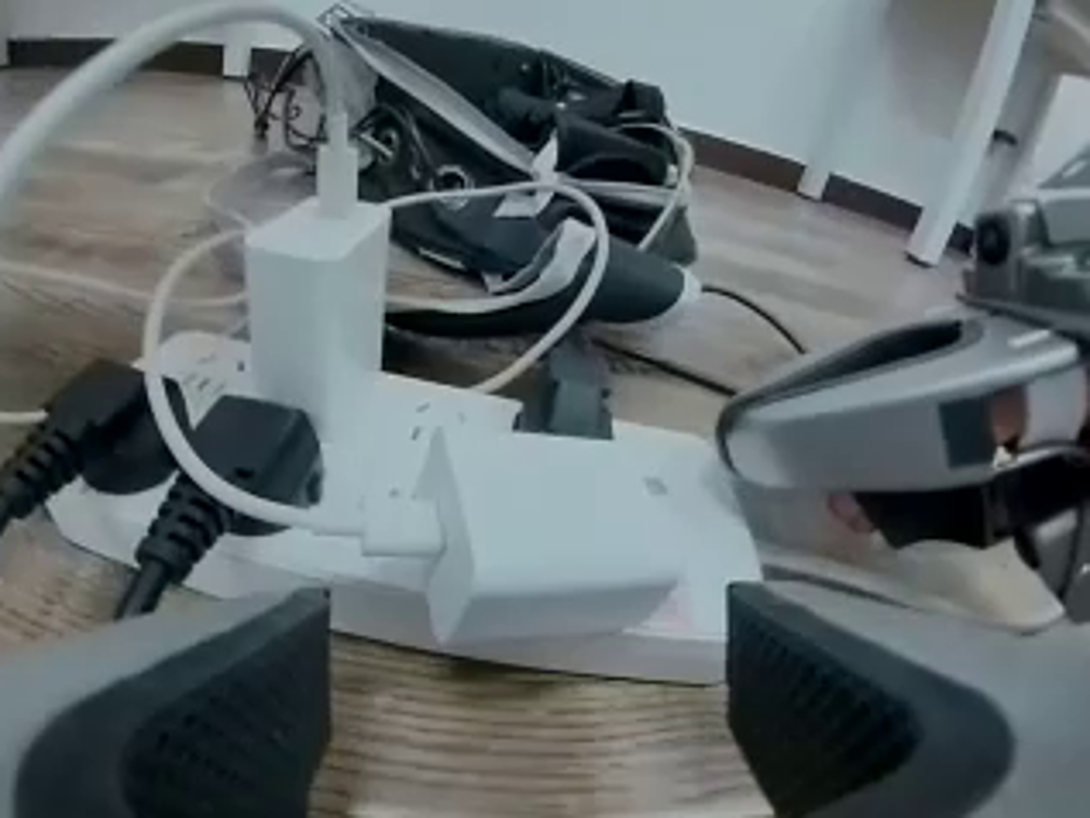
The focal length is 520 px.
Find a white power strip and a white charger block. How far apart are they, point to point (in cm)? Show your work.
White power strip: at (376, 592), depth ≈ 12.0 cm
White charger block: at (558, 544), depth ≈ 10.6 cm
Offset in the image plane ≈ 4.9 cm
Depth offset = 12.0 - 10.6 = 1.4 cm
Total distance = sqrt(offset in the image plane^2 + depth offset^2) = sqrt(4.9^2 + 1.4^2) = 5.1 cm
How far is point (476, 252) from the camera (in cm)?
33.9
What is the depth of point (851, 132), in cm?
133.6
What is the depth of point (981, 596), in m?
0.182
